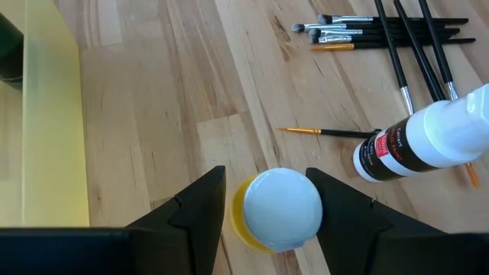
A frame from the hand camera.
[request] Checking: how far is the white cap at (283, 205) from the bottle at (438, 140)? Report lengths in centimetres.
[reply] 9.2 cm
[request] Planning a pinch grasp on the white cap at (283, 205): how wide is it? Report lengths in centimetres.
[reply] 2.6 cm
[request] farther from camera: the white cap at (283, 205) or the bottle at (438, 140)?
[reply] the bottle
